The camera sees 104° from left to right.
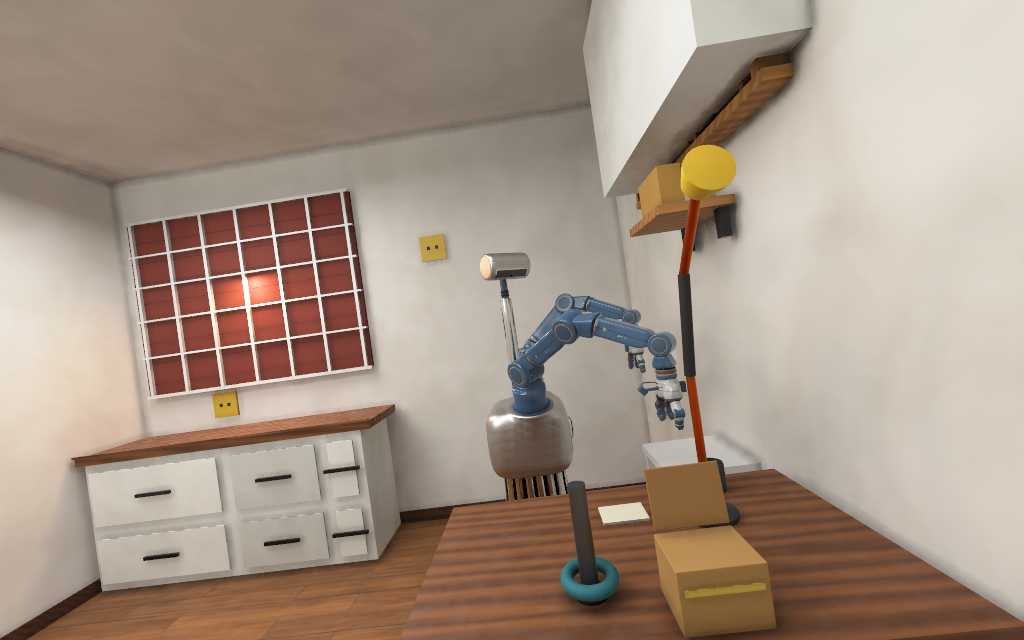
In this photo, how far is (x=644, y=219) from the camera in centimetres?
146.3

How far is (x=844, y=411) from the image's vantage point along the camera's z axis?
0.974 metres

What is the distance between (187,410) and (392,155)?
8.009 ft

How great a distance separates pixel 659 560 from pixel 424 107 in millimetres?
2741

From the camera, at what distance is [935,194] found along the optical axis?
693 mm

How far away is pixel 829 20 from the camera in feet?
2.813

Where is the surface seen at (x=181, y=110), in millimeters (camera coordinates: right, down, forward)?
(-1887, -1196, 2288)

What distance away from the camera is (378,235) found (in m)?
2.931

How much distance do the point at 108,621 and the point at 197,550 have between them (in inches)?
18.49

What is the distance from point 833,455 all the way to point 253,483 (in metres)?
2.881

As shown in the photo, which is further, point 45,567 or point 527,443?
point 45,567

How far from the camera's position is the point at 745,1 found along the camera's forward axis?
90.9cm

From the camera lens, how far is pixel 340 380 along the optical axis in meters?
2.946

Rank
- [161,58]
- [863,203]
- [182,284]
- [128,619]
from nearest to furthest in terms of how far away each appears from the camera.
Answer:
[863,203], [161,58], [128,619], [182,284]

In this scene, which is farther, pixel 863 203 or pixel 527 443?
pixel 527 443

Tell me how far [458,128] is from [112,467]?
3.168 meters

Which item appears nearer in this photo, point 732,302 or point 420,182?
point 732,302

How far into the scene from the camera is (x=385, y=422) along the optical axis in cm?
285.8

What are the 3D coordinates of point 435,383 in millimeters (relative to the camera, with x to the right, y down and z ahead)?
(-556, 462, 2914)

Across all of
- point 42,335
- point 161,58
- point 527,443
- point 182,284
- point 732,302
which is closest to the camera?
point 732,302

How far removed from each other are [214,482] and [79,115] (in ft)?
7.260

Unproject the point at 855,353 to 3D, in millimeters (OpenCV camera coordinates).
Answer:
(785, 77, 915)

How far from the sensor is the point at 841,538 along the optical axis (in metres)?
0.858
